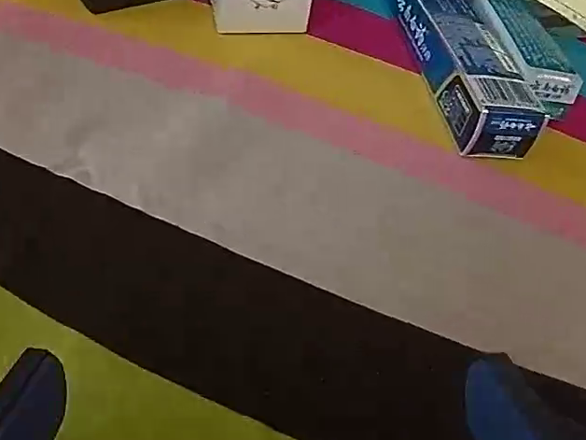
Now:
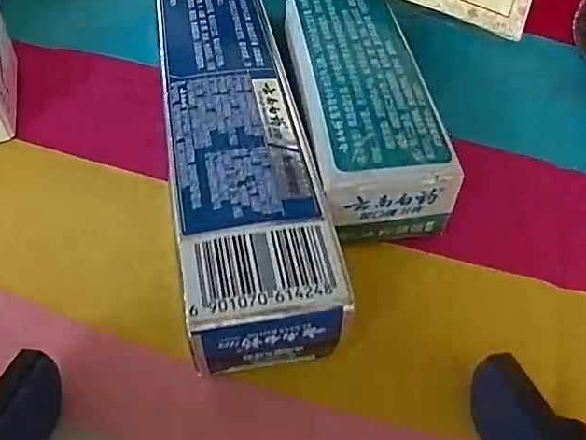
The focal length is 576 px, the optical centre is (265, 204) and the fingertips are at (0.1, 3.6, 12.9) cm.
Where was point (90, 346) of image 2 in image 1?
[390, 137]
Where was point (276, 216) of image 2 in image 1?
[506, 76]
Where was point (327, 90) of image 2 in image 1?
[514, 33]
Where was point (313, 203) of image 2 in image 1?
[520, 75]
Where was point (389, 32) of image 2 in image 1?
[534, 16]
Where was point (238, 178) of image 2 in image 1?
[484, 58]
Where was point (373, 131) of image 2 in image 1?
[540, 54]
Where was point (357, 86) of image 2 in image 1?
[528, 35]
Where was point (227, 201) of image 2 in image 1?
[483, 65]
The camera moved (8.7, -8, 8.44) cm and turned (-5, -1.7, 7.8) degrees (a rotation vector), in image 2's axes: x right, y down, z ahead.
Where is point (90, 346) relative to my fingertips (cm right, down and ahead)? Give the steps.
Same point in image 1: (390, 137)
Lens distortion: large, but it mostly cancels out here
Corrected for the turn = (390, 137) rotated by (5, 1.7, -7.8) degrees = (396, 67)
Shift in x = 396 - 90 = 306 px
Pixels from centre = 396 - 265 = 131 px
Depth = (focal length * move right - pixels from centre * move ahead) / shift = (576 * 8.7 - 131 * 8.44) / 306 = (5011.2 - 1105.64) / 306 = 3905.56 / 306 = 12.8 cm
Right of the camera: about -4.1 cm
Down from the camera: about 3.3 cm
Offset = (right, down, depth) - fingertips = (-4.1, 3.3, 12.8) - (0.1, 3.6, 12.9) = (-4.2, -0.3, -0.1) cm
Between the fingers? maybe
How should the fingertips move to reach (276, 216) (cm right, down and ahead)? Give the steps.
Same point in image 1: (506, 76)
Lens distortion: too large to triangulate
Estimated depth: about 11.0 cm
Right of the camera = (x - centre x) * depth / focal length = (276 - 265) * 11.0 / 576 = 0.2 cm
Down from the camera = (y - centre y) * depth / focal length = (216 - 204) * 11.0 / 576 = 0.2 cm
Offset = (right, down, depth) - fingertips = (0.2, 0.2, 11.0) - (0.1, 3.6, 12.9) = (0.1, -3.4, -1.9) cm
Between the fingers? no
